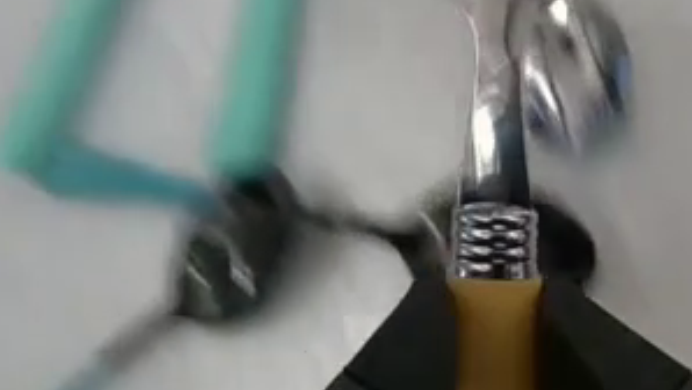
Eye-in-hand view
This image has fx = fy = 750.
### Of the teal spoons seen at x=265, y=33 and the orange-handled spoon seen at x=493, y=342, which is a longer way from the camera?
teal spoons

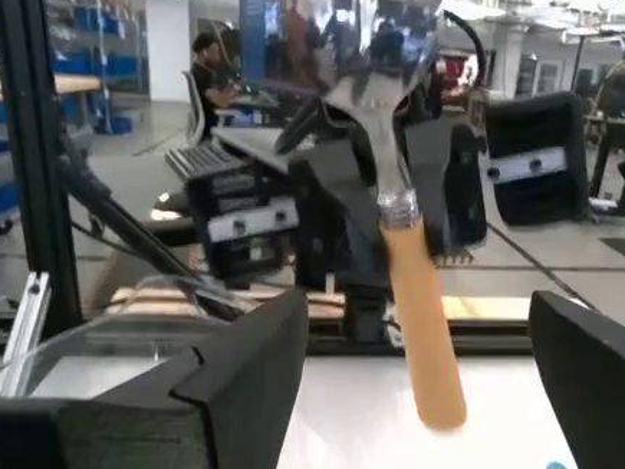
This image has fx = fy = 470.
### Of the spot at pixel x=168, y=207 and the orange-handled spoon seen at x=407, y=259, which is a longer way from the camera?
spot at pixel x=168, y=207

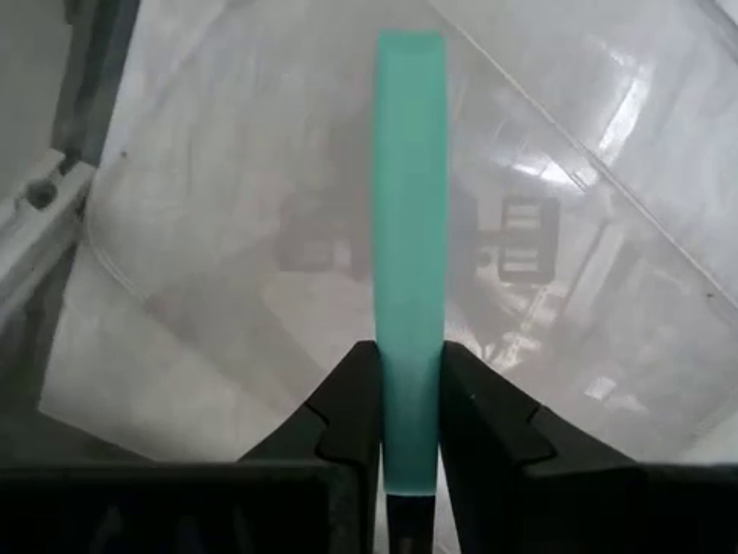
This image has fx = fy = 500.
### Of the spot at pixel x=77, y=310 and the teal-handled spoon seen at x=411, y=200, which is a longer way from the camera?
spot at pixel x=77, y=310

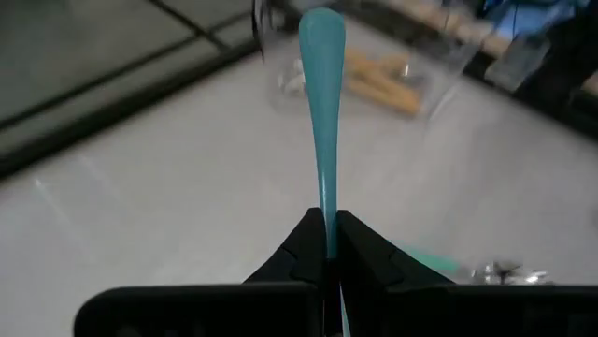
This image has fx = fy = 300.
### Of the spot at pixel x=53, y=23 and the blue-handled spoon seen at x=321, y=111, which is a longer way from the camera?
spot at pixel x=53, y=23

